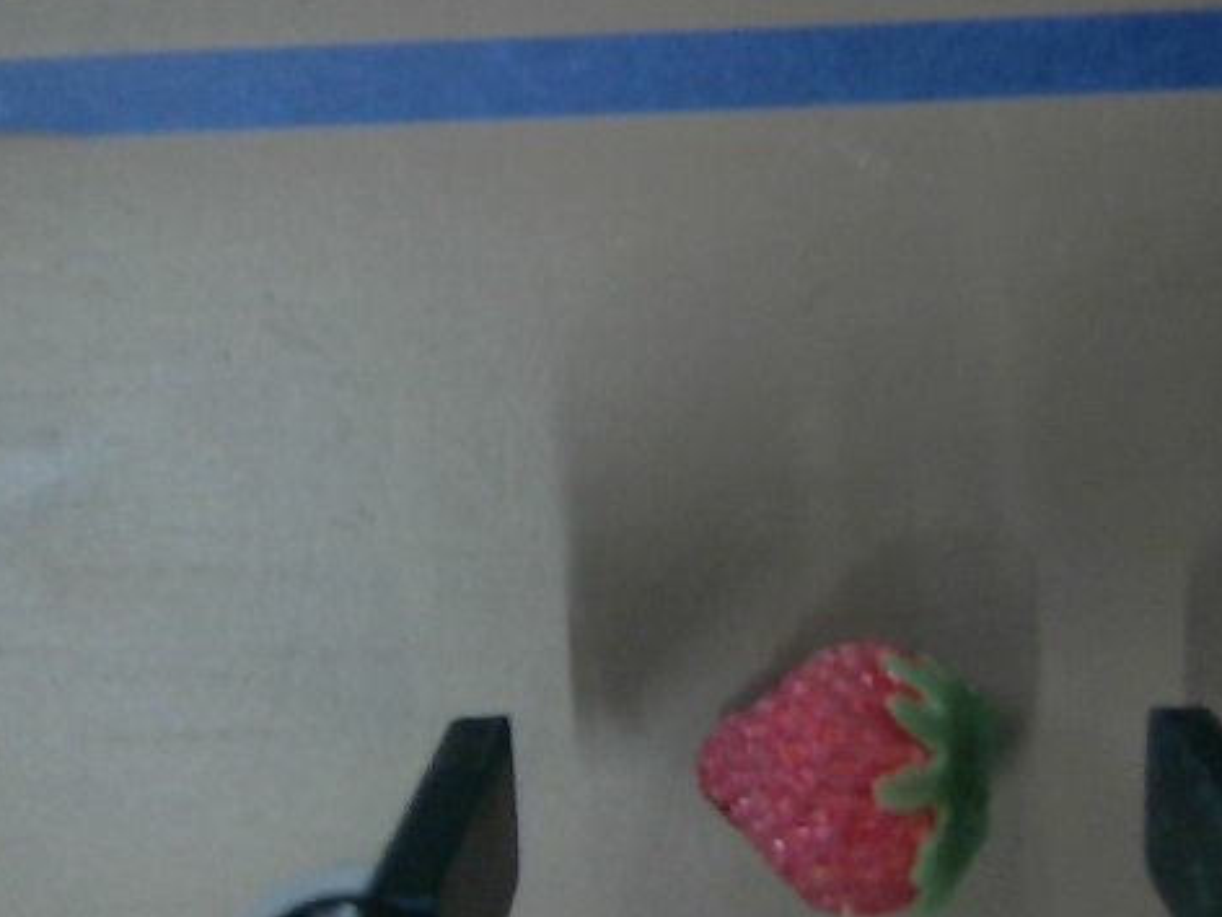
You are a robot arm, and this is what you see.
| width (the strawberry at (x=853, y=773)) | 3 cm |
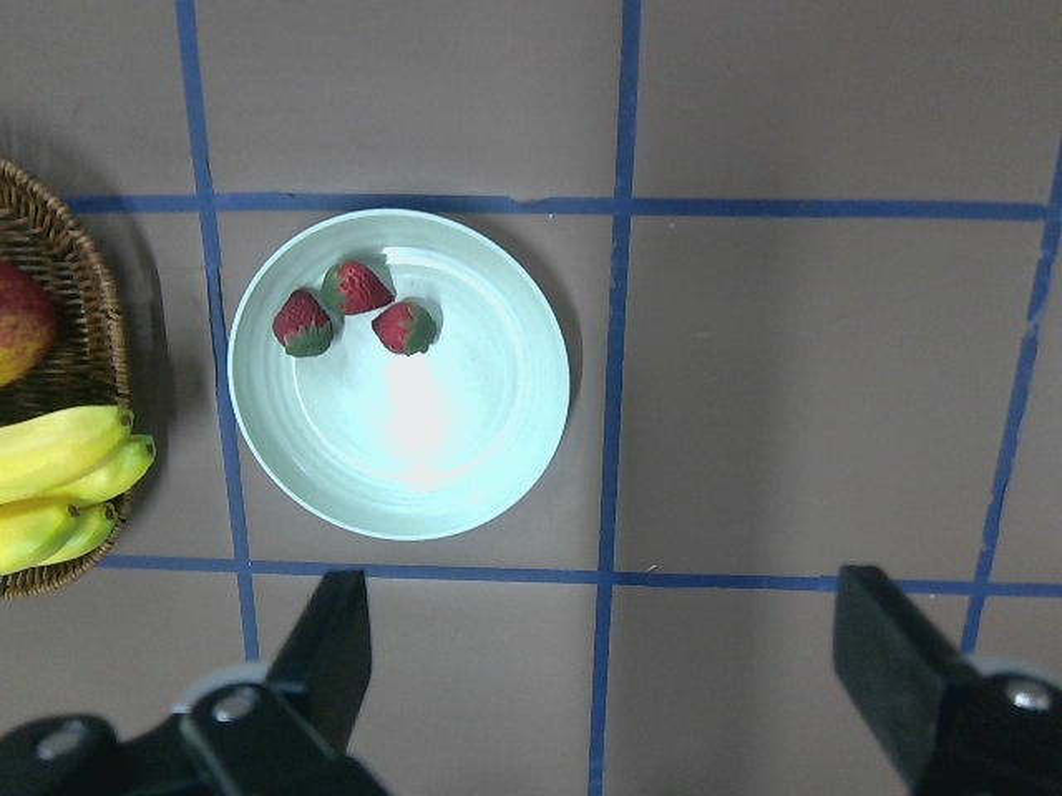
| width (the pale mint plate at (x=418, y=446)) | 19 cm |
